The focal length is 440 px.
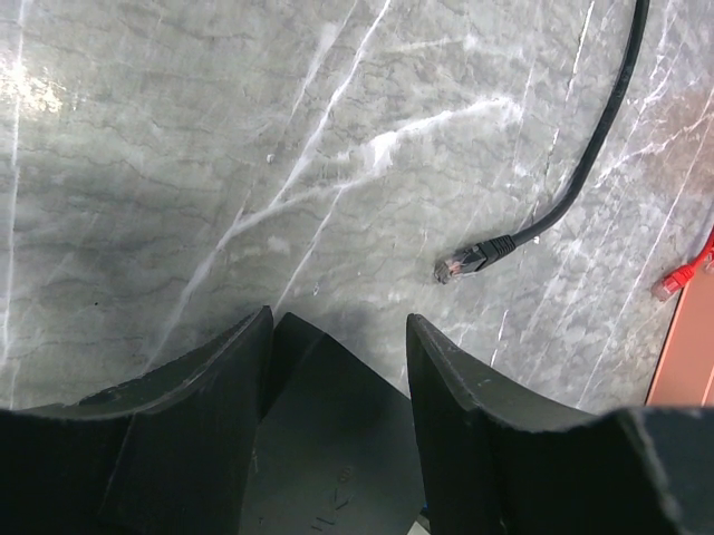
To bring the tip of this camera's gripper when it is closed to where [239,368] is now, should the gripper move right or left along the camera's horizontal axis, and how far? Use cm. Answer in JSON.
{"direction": "left", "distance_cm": 2.4}

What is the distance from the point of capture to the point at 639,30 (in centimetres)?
26.1

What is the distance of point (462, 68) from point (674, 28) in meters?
0.218

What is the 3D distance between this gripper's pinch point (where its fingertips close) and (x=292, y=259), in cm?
2.8

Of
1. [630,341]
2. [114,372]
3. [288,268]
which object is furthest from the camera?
[630,341]

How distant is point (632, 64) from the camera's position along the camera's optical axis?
263 mm

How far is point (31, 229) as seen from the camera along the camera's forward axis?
11.0cm

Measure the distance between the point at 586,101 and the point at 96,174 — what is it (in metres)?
0.252

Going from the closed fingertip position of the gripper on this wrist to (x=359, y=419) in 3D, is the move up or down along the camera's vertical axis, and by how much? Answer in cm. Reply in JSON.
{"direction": "down", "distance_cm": 3.6}

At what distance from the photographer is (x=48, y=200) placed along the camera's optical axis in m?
0.111

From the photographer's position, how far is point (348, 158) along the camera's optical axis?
0.162 metres

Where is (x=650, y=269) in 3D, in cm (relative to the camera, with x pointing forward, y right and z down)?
(34.9, 23.9, -0.1)

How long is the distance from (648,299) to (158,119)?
38.5 cm

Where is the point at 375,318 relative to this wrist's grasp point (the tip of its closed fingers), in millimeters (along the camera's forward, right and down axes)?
(35, 14, 2)

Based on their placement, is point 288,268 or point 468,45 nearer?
point 288,268

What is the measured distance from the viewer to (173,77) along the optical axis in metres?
0.123

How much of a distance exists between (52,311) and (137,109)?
0.059 m

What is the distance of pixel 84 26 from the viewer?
0.109 m

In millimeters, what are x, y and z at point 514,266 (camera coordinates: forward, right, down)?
(237, 87, -2)

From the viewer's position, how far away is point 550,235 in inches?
9.96

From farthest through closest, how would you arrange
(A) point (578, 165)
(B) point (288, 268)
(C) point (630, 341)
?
(C) point (630, 341) → (A) point (578, 165) → (B) point (288, 268)

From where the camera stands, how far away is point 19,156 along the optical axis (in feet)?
0.348

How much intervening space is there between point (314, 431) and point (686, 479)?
12.7 cm

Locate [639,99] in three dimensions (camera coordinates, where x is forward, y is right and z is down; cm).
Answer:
(28.6, 18.8, -11.3)

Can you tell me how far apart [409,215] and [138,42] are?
0.371 ft

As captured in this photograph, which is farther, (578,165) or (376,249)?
(578,165)
